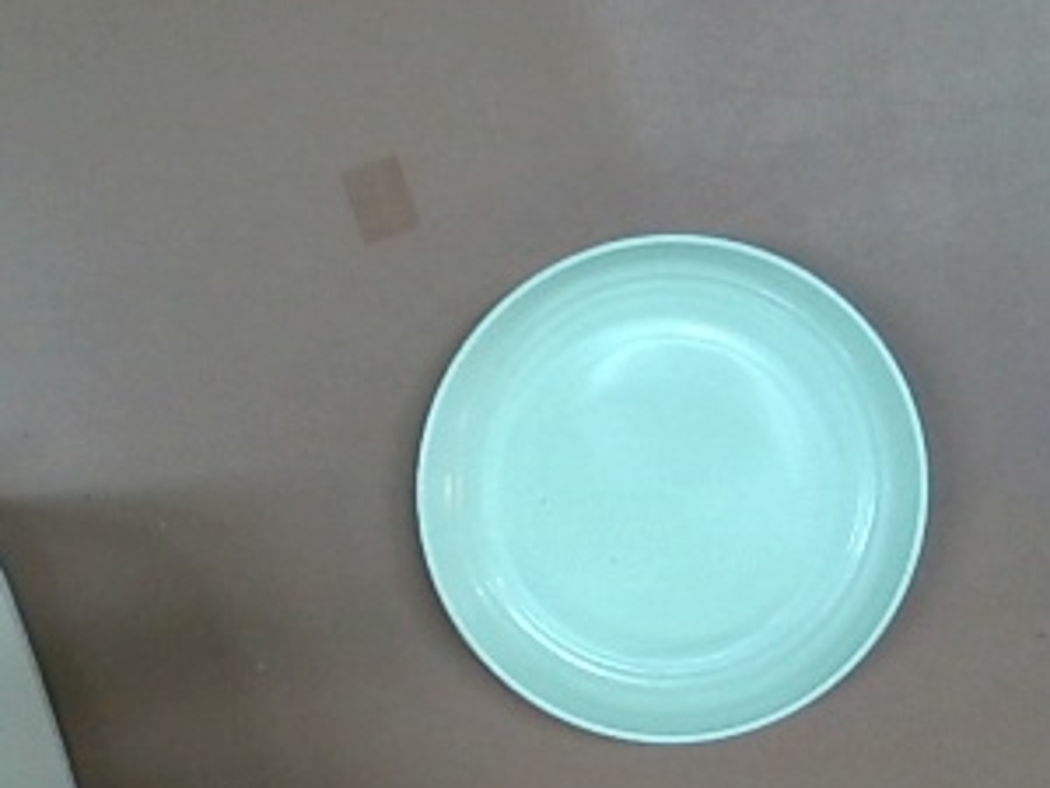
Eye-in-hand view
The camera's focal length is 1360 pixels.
Operator: I need the width of the plate at column 673, row 446.
a. 2.5in b. 4.5in c. 1.4in d. 7.8in
Robot: d
Operator: Report the depth value at the plate at column 673, row 446.
a. 14.2in b. 21.4in
Robot: b
